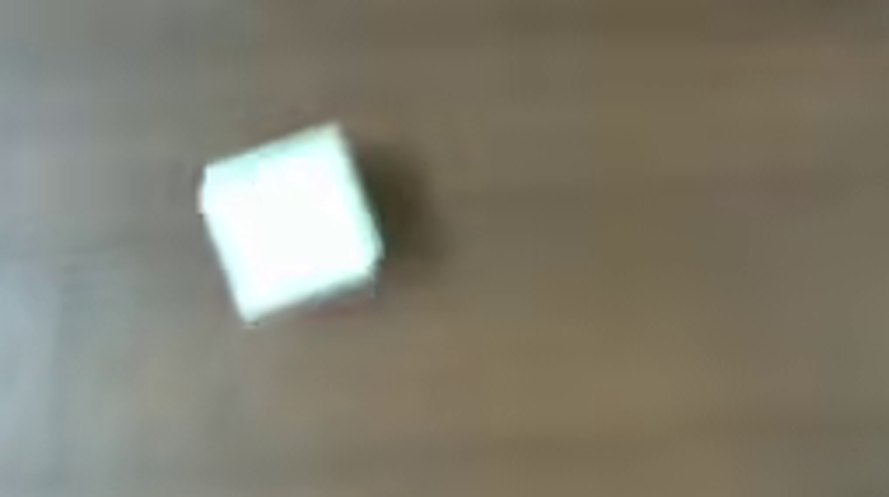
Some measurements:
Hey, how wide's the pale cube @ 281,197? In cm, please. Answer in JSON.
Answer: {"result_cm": 3}
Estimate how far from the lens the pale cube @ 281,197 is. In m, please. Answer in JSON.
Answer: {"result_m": 0.25}
